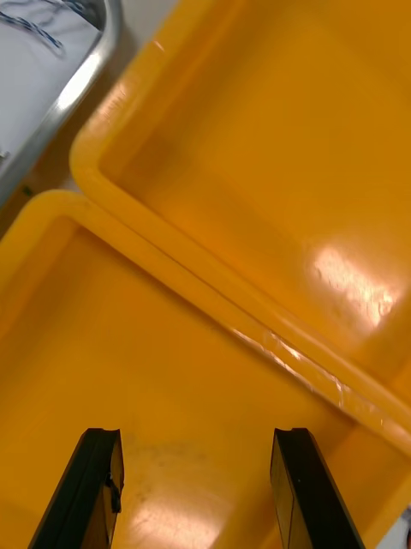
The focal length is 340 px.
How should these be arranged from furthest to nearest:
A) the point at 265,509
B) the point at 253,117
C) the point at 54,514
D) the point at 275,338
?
1. the point at 265,509
2. the point at 253,117
3. the point at 275,338
4. the point at 54,514

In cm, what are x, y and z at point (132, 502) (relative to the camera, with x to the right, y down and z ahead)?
(-5.8, 20.1, 29.5)

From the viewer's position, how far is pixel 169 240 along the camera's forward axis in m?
0.21

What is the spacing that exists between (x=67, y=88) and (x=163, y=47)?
8.0 cm

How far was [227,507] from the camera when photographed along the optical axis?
0.31 meters

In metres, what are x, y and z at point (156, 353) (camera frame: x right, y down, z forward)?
(-0.035, 0.066, 0.280)

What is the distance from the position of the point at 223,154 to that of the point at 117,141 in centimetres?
9.3

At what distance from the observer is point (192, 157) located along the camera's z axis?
26.3cm

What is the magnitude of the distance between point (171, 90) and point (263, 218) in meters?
0.12

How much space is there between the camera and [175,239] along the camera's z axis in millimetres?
206

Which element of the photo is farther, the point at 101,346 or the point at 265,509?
the point at 265,509

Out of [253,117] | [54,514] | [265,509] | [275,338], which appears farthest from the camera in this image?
[265,509]

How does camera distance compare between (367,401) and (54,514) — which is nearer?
(54,514)

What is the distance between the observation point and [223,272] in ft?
0.70

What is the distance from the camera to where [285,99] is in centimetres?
26.5

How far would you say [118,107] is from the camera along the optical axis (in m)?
0.19

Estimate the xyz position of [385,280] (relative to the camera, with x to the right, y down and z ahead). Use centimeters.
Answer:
(16.6, 0.5, 29.8)

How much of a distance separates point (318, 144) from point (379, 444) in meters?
0.26

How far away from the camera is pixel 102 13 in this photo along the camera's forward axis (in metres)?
0.23

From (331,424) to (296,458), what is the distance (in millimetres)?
260

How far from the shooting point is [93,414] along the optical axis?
11.02 inches

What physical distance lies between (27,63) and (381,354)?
37.4cm

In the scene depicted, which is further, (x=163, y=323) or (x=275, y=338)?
(x=163, y=323)
